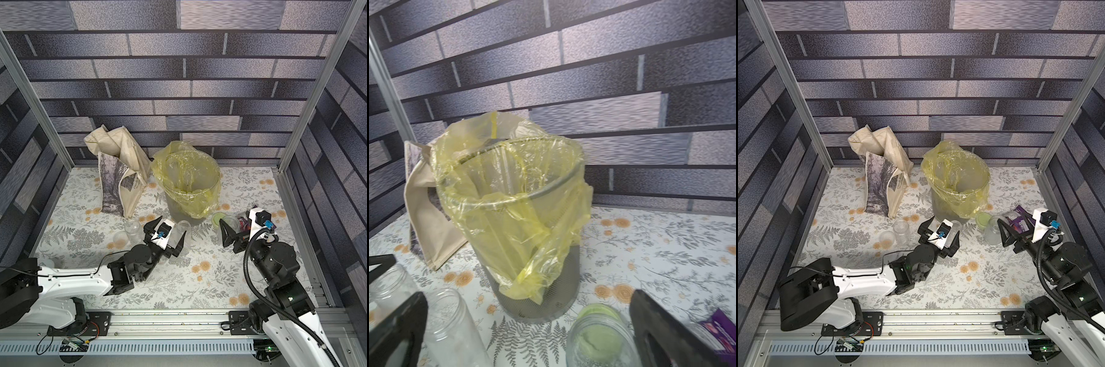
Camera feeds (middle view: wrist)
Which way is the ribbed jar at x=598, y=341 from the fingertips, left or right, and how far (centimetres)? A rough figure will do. Best guess: 8 cm right.
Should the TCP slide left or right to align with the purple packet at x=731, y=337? Right!
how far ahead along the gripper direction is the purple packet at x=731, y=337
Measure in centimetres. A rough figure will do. Close to 11 cm.
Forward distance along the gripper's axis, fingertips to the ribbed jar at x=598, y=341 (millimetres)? The ribbed jar at x=598, y=341 is 78 mm ahead.
